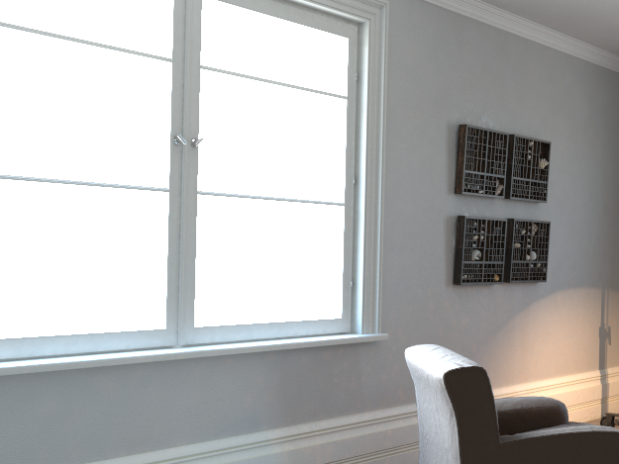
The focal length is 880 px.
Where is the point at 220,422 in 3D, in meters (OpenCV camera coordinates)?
(-0.40, 0.86, 3.95)

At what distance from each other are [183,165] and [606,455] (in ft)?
6.89

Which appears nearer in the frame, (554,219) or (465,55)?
(465,55)

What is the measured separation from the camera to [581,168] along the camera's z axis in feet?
20.9

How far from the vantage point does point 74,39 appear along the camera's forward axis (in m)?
3.47

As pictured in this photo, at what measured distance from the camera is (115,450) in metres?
3.55

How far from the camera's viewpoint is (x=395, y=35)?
4831 mm

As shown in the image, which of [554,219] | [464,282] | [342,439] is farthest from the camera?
[554,219]

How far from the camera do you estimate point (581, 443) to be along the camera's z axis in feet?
10.9

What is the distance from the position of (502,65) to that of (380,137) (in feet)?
4.50

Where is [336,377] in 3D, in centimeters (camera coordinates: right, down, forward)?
(14, 75, 450)

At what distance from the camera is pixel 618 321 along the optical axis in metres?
6.84

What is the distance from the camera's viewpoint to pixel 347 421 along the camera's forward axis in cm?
453

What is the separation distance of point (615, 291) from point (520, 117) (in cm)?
188

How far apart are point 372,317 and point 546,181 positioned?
1.92m

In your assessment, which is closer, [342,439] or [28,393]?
[28,393]

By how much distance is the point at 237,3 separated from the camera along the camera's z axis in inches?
160

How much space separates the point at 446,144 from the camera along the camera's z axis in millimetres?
5174

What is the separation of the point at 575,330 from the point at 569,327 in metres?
0.09

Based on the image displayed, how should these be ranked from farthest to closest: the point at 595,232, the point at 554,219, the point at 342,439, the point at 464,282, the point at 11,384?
1. the point at 595,232
2. the point at 554,219
3. the point at 464,282
4. the point at 342,439
5. the point at 11,384

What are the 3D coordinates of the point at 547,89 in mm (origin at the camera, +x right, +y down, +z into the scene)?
(1633, -979, 6018)

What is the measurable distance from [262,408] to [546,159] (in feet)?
9.40
